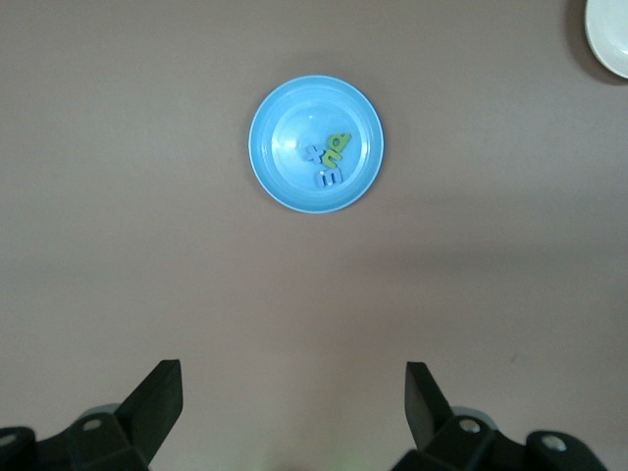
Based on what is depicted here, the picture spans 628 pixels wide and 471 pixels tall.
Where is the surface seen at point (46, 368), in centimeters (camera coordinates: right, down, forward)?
(-47.6, 22.6, 66.3)

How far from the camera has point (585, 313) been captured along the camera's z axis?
25.01 inches

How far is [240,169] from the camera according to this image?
593mm

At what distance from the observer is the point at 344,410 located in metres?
0.674

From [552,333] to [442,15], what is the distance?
0.541m

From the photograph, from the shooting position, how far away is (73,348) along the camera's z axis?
655mm

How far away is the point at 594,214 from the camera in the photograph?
60.3 cm

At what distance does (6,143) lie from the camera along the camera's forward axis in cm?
58.9

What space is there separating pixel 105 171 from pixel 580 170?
0.746 meters

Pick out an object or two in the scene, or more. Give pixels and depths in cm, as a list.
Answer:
- blue plate (316, 143): 57.9 cm

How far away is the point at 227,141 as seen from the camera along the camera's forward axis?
0.585 m

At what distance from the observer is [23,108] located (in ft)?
1.898

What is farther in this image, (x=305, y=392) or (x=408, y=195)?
(x=305, y=392)

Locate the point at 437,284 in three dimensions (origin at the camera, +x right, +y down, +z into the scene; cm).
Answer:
(19.8, 7.3, 62.7)

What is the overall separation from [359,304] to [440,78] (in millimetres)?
374

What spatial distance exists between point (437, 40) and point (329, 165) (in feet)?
0.787

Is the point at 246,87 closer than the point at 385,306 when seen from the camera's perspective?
Yes

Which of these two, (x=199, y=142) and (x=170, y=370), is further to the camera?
(x=199, y=142)
